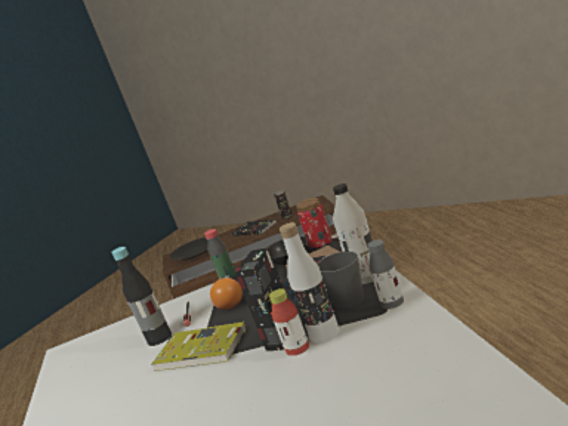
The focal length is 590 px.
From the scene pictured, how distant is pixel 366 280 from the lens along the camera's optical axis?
126.4cm

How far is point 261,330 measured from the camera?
3.655 ft

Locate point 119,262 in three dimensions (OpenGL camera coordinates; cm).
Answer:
(-35.6, -10.9, -127.0)

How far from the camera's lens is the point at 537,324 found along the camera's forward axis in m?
2.32

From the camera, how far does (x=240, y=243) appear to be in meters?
2.71

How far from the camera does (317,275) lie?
1066 millimetres

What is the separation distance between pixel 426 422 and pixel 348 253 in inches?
17.95

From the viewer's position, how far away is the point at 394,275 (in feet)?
3.67

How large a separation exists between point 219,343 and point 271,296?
195 mm

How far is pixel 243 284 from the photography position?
3.557 feet

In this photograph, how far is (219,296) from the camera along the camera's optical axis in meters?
1.33

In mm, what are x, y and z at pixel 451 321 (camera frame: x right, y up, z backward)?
(295, -193, -1030)

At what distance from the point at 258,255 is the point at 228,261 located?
395mm

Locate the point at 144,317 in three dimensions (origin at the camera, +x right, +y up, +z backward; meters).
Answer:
(-0.309, -0.232, -1.293)

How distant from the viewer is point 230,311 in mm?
1354

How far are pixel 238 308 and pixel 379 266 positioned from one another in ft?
1.29
